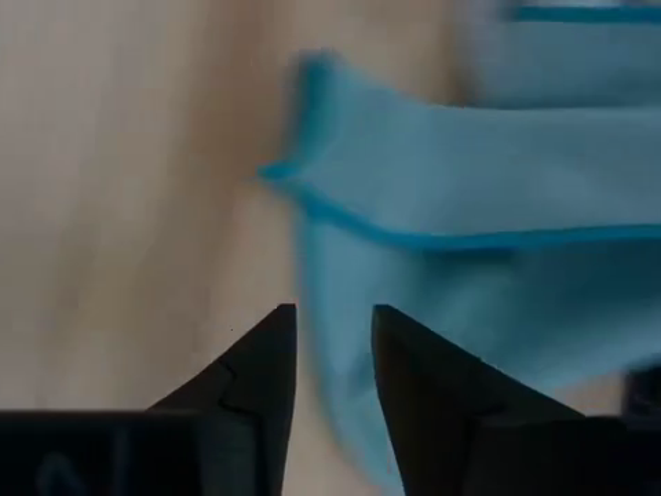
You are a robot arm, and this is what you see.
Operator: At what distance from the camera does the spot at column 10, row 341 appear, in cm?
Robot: 11.9cm.
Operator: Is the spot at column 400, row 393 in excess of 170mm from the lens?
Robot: No.
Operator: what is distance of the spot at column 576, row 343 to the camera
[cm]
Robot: 20.9cm.
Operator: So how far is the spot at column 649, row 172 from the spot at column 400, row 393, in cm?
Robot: 16.9cm.
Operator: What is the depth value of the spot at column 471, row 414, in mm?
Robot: 60mm.
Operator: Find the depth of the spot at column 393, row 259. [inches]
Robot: 8.0in.
